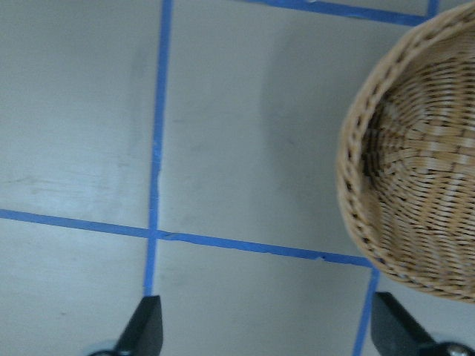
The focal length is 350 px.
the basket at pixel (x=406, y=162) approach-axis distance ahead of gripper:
17.2 centimeters
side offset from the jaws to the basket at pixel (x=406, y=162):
14.5 centimeters to the right
